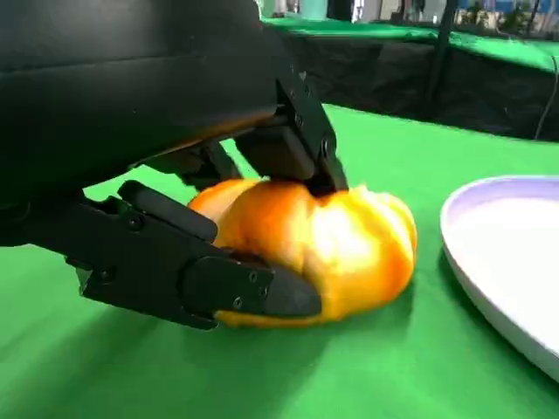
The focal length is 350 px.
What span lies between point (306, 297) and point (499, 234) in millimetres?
158

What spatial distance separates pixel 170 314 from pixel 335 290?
0.06m

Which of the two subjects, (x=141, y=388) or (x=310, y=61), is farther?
(x=310, y=61)

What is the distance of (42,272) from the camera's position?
16.8 centimetres

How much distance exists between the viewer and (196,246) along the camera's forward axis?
99 millimetres

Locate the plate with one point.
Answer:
(511,253)

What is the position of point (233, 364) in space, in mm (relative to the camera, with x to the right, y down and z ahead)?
(-19, 58, 129)

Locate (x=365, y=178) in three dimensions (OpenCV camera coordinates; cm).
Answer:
(7.1, -2.8, 30.2)

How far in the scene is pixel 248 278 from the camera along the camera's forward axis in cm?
10.9

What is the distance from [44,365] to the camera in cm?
12.4

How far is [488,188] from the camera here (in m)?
0.24

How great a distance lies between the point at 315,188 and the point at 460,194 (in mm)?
130

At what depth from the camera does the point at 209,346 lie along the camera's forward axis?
0.14 meters

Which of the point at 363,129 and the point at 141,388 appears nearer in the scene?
the point at 141,388

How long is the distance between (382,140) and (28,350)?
1.276 feet

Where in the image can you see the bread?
(332, 249)

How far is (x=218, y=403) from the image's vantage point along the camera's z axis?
11.5cm

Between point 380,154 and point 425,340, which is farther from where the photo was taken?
point 380,154

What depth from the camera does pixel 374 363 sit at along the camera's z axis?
0.13 metres
